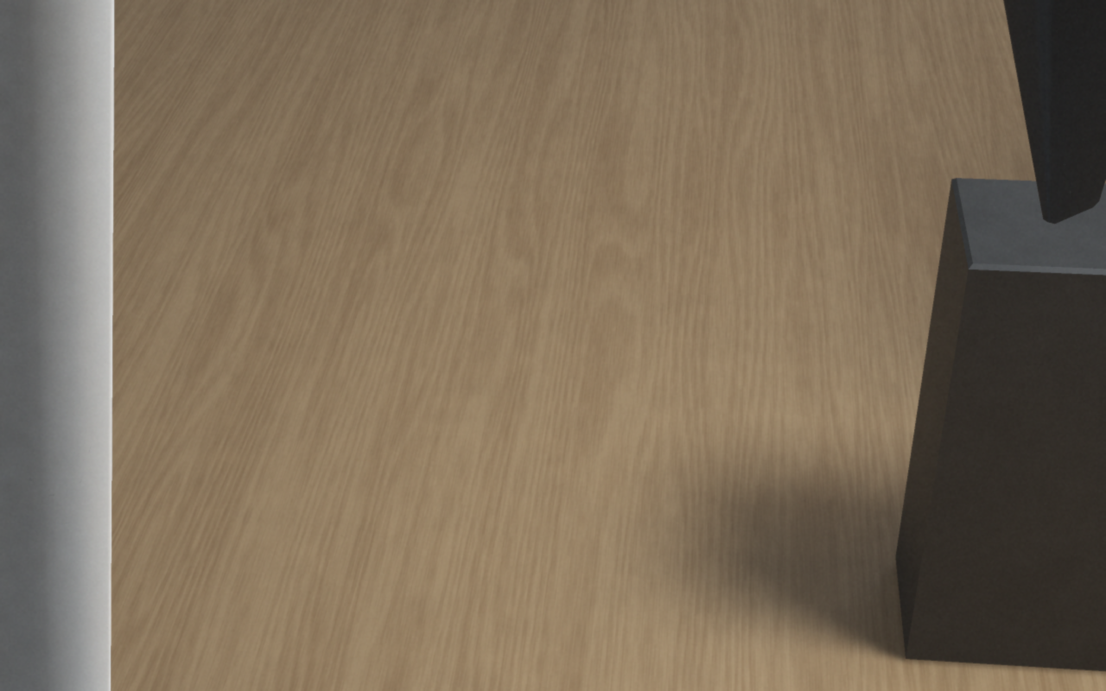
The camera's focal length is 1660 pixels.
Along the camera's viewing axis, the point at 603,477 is 209 cm out.
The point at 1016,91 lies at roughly 291 cm from the camera.
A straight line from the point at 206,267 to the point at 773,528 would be 98 cm long.
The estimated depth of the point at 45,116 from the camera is 26 cm.
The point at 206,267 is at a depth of 249 cm.
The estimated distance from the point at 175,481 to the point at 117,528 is 10 cm.
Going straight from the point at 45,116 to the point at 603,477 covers 185 cm.
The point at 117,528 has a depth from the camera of 203 cm.
